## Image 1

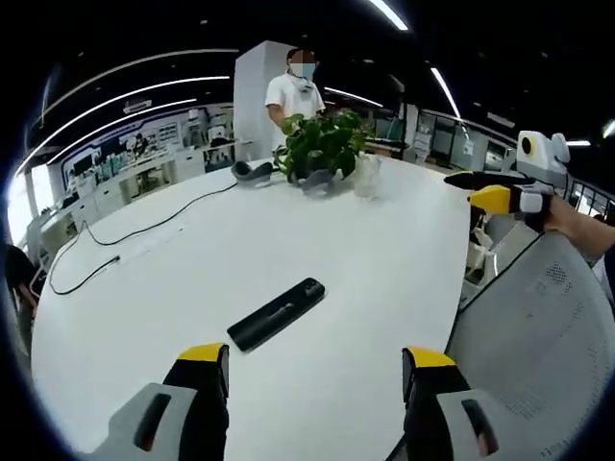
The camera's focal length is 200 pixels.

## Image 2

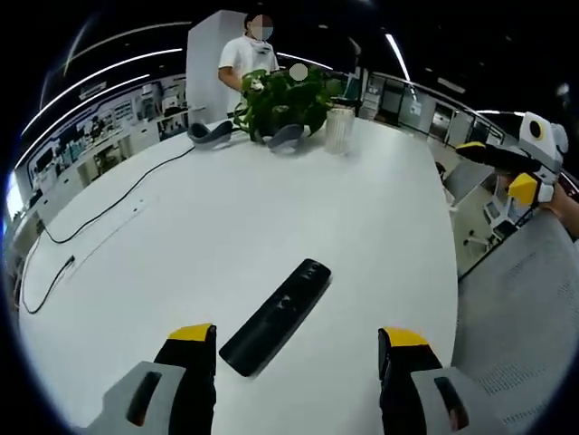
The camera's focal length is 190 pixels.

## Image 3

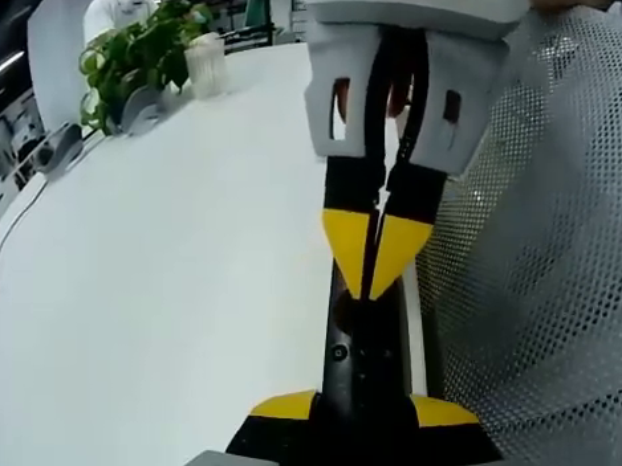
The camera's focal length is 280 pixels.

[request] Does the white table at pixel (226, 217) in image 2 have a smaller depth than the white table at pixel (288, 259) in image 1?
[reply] yes
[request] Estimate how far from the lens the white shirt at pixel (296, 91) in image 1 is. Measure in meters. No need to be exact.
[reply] 1.20
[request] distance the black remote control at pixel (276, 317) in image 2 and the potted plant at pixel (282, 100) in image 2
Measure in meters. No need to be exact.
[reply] 0.58
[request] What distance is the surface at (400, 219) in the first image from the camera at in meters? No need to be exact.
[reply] 0.53
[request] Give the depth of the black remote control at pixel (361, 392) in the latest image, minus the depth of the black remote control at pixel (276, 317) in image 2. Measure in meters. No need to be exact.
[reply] -0.07
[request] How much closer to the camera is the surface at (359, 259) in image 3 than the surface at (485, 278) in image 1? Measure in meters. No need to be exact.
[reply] 0.69
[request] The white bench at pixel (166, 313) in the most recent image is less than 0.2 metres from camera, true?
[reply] yes
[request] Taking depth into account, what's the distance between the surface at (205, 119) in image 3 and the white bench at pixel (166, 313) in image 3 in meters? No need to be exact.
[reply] 0.37
